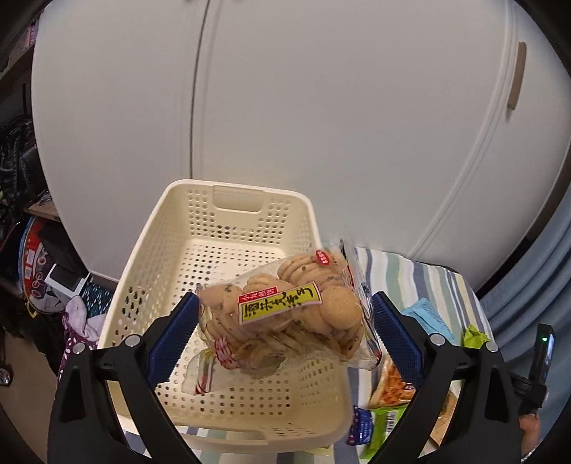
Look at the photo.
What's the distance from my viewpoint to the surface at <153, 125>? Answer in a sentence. The camera is separated from the surface at <153, 125> by 9.7 inches.
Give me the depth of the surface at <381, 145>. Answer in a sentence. From the viewpoint of this photo, the surface at <381, 145> is 10.5 inches away.
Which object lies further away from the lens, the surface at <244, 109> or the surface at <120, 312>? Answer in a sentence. As for the surface at <244, 109> and the surface at <120, 312>, the farther away is the surface at <244, 109>.
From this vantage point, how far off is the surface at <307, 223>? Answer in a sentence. The distance from the camera to the surface at <307, 223> is 11.0 inches.
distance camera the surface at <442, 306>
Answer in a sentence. The surface at <442, 306> is at a depth of 13.0 inches.
